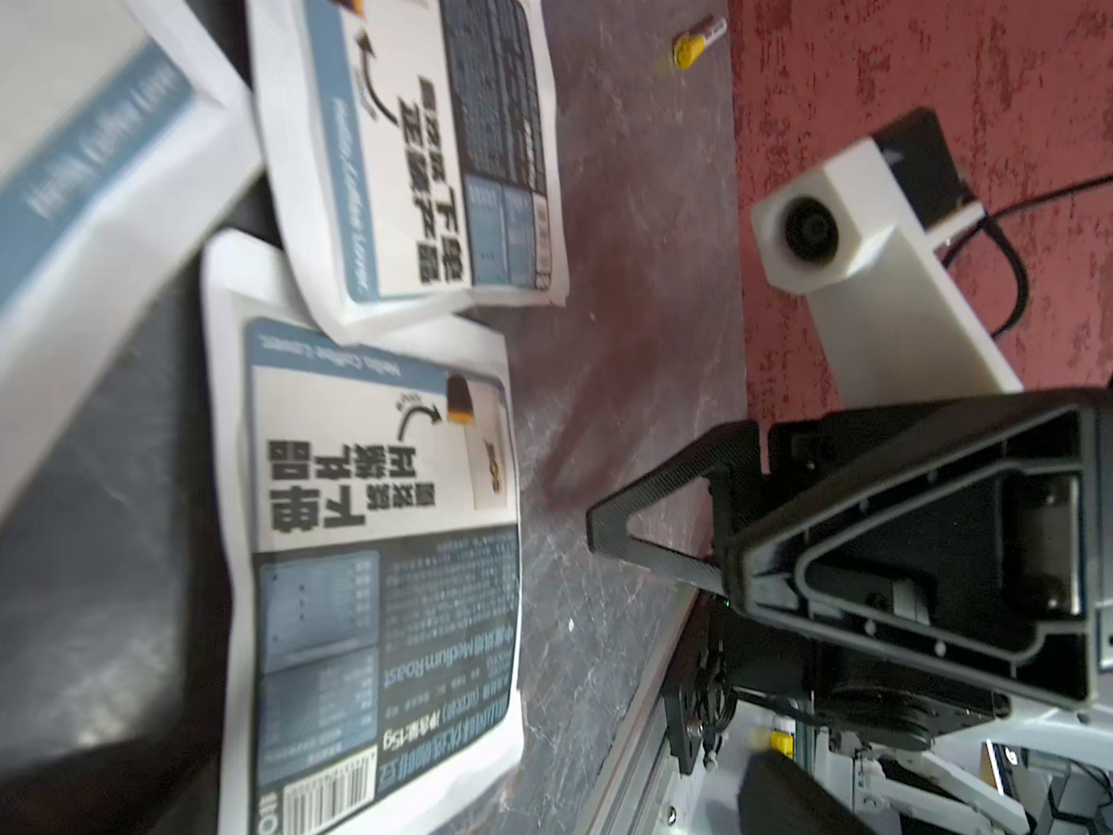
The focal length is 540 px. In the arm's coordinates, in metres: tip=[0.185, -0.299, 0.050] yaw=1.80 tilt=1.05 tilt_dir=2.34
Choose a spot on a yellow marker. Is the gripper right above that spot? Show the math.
Yellow marker: pixel (690, 45)
Where the gripper would land: (366, 736)
Error right in the picture ≈ 0.274 m
Error up in the picture ≈ 0.299 m
Picture right, in the arm's axes = (cos(yaw), sin(yaw)) = (cos(1.80), sin(1.80)) = (-0.227, 0.974)
Picture up, in the arm's axes = (-sin(yaw), cos(yaw)) = (-0.974, -0.227)
Move = error right × picture right + error up × picture up = 0.274 × (-0.227, 0.974) + 0.299 × (-0.974, -0.227) = (-0.353, 0.199) m
New position = tip + move = (0.185, -0.299) + (-0.353, 0.199) = (-0.168, -0.100) m
Distance to move = √((-0.353)² + 0.199²) = 0.405 m
Lined up (within 0.02 m)? 0.405 ≥ 0.02, so no
